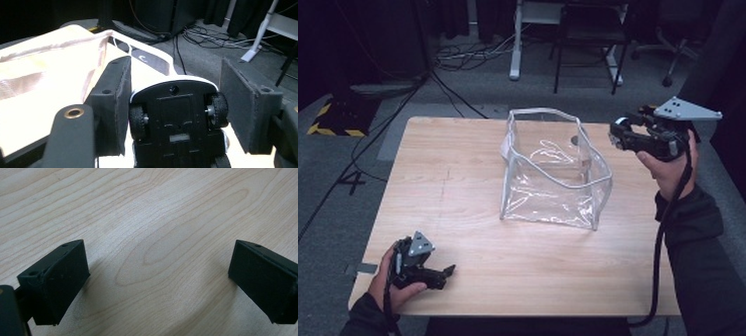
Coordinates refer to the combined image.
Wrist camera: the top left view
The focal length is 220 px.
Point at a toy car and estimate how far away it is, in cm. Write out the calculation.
Location: (177, 129)
Endpoints: (131, 131), (220, 127)
Span in the image = sqrt((220 - 131)^2 + (131 - 127)^2) = 89 px
Physical span: about 3.7 cm
Distance from the camera = focal length * physical span / span in the image = 220 * 3.7 / 89 = 9.1 cm
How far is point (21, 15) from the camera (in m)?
1.382
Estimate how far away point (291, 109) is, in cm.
6.6
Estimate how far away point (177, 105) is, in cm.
9.0
